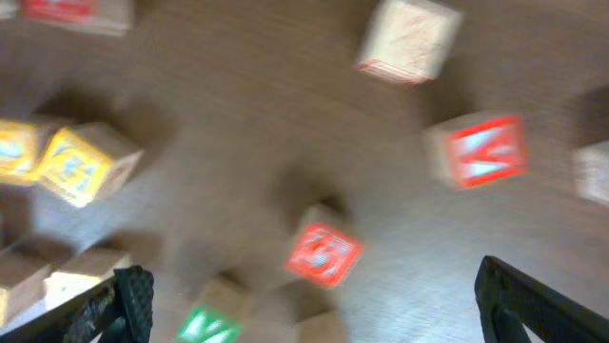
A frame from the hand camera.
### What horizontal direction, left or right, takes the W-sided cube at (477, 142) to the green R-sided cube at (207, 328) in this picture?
left

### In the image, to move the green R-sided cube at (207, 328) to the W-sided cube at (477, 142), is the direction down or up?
up

